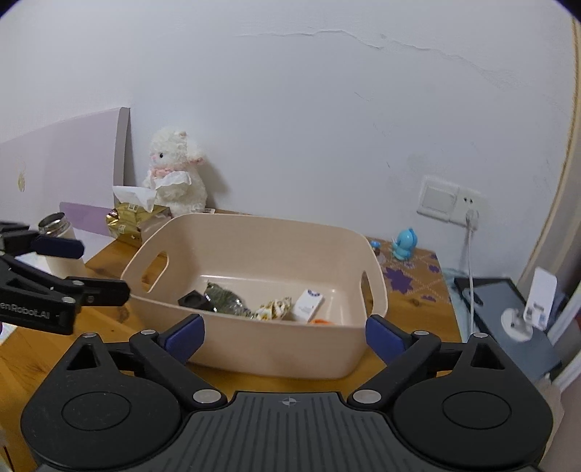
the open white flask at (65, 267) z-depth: 32.6 cm.
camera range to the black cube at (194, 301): 35.7 cm.
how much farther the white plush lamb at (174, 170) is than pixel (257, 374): 25.2 cm.
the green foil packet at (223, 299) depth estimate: 39.0 cm.
